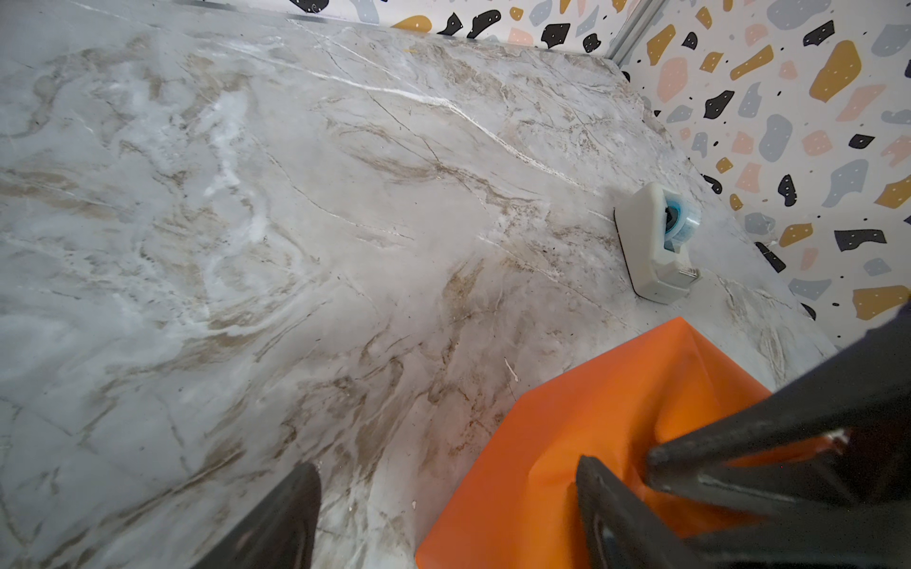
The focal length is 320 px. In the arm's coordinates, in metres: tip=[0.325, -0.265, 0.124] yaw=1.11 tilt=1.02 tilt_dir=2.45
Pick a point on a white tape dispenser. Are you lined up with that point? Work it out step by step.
White tape dispenser: at (656, 220)
Going straight down, the gripper lands at: (385, 482)
Error right in the image ≈ 0.250 m
Error up in the image ≈ 0.221 m
Image right, in the arm's axes = (cos(yaw), sin(yaw)) = (cos(1.11), sin(1.11)) = (0.445, 0.896)
Image up, in the arm's axes = (-sin(yaw), cos(yaw)) = (-0.896, 0.445)
Move = error right · image right + error up · image up = 0.250 · (0.445, 0.896) + 0.221 · (-0.896, 0.445) = (-0.087, 0.322) m
Goal = tip + move = (0.325, -0.265) + (-0.087, 0.322) = (0.238, 0.057) m
Length of the move = √((-0.087)² + 0.322²) = 0.334 m
Lined up (within 0.02 m)? 0.334 ≥ 0.02, so no
